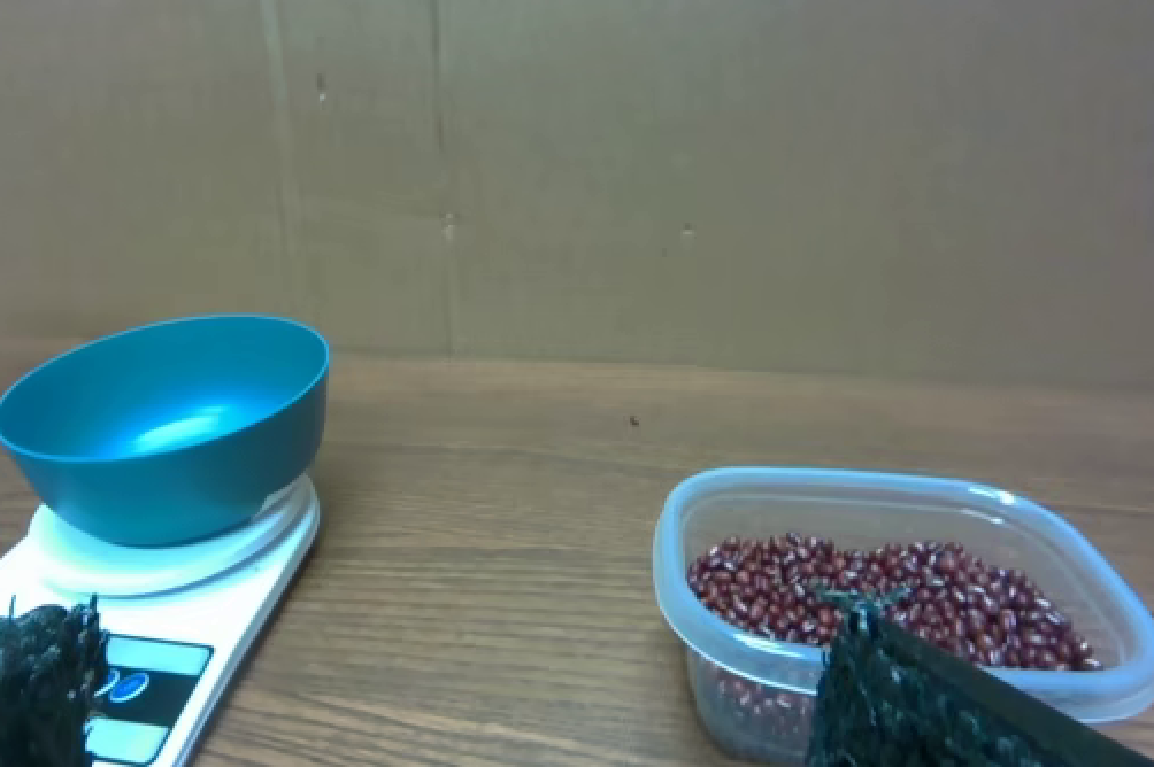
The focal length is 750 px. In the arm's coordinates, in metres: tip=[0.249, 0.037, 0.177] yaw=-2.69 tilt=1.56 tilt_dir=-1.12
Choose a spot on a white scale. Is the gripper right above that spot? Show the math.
White scale: at (187, 595)
Where the gripper would land: below the image
Offset right in the image ≈ -0.141 m
Offset up in the image ≈ 0.200 m
Image right, in the arm's axes = (cos(yaw), sin(yaw)) = (cos(-2.69), sin(-2.69)) = (-0.900, -0.436)
Image up, in the arm's axes = (-sin(yaw), cos(yaw)) = (0.436, -0.900)
Move = offset right × image right + offset up × image up = -0.141 × (-0.900, -0.436) + 0.200 × (0.436, -0.900) = (0.214, -0.119) m
New position = tip + move = (0.249, 0.037) + (0.214, -0.119) = (0.463, -0.082) m
Distance to move = √(0.214² + (-0.119)²) = 0.245 m
Lined up (within 0.02 m)? 0.245 ≥ 0.02, so no
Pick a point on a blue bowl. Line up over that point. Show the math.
Blue bowl: at (162, 423)
Where the gripper would land: below the image
Offset right in the image ≈ -0.194 m
Offset up in the image ≈ 0.323 m
Image right, in the arm's axes = (cos(yaw), sin(yaw)) = (cos(-2.69), sin(-2.69)) = (-0.900, -0.436)
Image up, in the arm's axes = (-sin(yaw), cos(yaw)) = (0.436, -0.900)
Move = offset right × image right + offset up × image up = -0.194 × (-0.900, -0.436) + 0.323 × (0.436, -0.900) = (0.315, -0.206) m
New position = tip + move = (0.249, 0.037) + (0.315, -0.206) = (0.564, -0.169) m
Distance to move = √(0.315² + (-0.206)²) = 0.376 m
Lined up before moving (within 0.02 m)? 0.376 ≥ 0.02, so no
